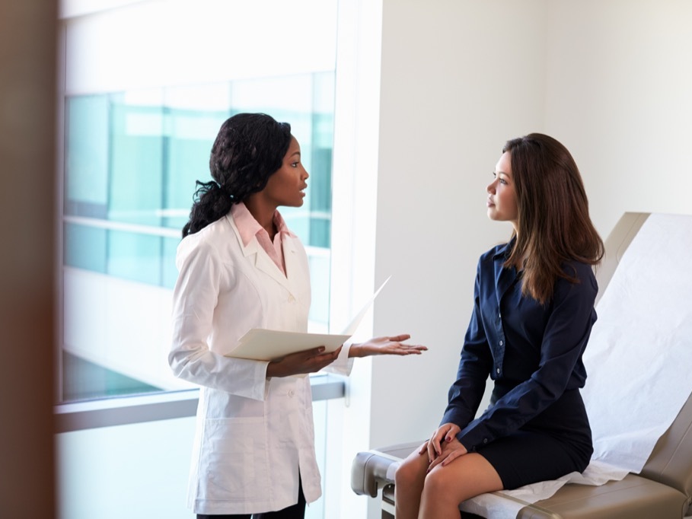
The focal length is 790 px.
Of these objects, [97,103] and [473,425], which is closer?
[473,425]

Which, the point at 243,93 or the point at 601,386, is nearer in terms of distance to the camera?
the point at 601,386

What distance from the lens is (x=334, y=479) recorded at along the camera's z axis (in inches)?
121

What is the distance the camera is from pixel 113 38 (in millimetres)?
2490

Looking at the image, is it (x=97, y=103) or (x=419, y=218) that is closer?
(x=97, y=103)

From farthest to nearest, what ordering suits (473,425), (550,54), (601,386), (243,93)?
(550,54) > (243,93) > (601,386) > (473,425)

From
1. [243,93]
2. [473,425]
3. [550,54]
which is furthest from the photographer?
[550,54]

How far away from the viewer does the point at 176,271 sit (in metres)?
2.68

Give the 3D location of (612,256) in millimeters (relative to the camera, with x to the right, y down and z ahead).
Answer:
(903, -12, 2693)

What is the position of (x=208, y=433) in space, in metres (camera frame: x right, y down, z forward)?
(-0.29, 0.37, 1.68)

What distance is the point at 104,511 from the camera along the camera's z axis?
2.51 metres

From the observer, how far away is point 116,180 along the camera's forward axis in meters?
2.51

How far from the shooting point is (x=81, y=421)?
2.42m

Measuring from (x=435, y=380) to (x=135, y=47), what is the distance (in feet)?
5.45

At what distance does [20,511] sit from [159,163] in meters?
2.42

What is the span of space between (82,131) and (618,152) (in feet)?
6.69

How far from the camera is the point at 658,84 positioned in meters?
3.02

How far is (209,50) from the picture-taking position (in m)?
2.74

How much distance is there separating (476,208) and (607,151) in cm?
57

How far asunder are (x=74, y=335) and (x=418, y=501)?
1.19 meters

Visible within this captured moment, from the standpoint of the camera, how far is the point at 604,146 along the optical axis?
3218 millimetres

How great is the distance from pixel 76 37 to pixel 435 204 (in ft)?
4.72

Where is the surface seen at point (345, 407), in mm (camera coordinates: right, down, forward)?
(-3, 574, 3063)
